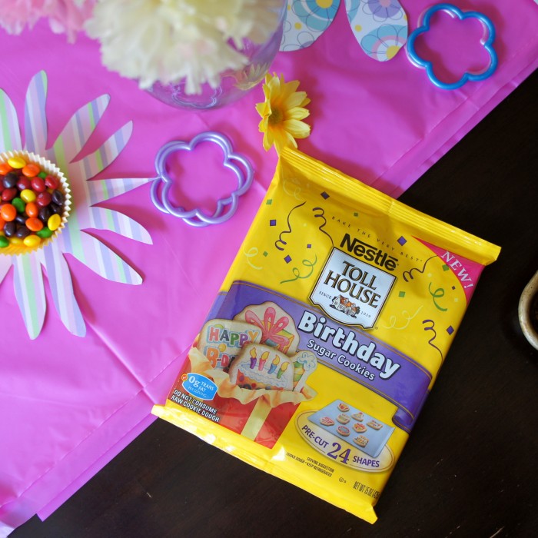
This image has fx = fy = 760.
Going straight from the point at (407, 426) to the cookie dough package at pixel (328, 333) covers 0.08m.
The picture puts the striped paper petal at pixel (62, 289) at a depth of 0.53m.
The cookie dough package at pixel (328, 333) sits 0.52m from the camera.
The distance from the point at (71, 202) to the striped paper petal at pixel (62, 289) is 0.06m.
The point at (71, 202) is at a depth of 0.53m.
